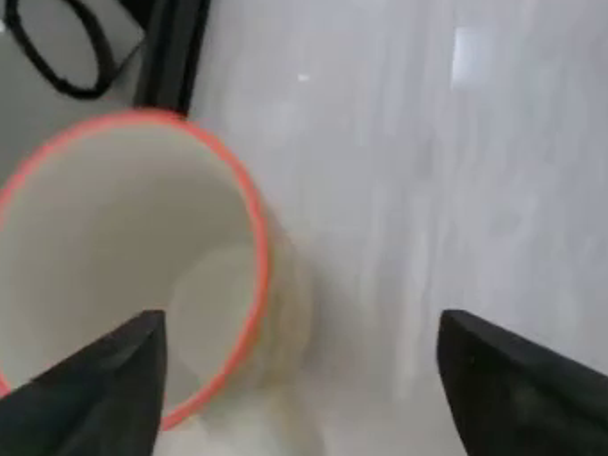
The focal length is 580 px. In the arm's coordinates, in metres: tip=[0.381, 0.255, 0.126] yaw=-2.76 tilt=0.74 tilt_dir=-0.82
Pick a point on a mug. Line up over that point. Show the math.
Mug: pixel (132, 228)
Spot straight below the gripper: (384, 392)
Error right in the picture ~ -0.069 m
Error up in the picture ~ 0.048 m
Picture right, in the arm's axes = (cos(yaw), sin(yaw)) = (cos(-2.76), sin(-2.76)) = (-0.928, -0.372)
Picture up, in the arm's axes = (-sin(yaw), cos(yaw)) = (0.372, -0.928)
Move = error right * picture right + error up * picture up = -0.069 * (-0.928, -0.372) + 0.048 * (0.372, -0.928) = (0.082, -0.019) m
Target = tip + move = (0.381, 0.255) + (0.082, -0.019) = (0.463, 0.236) m
Length of the move = sqrt(0.082**2 + (-0.019)**2) = 0.084 m
Lined up before moving (within 0.02 m)? 0.084 >= 0.02, so no
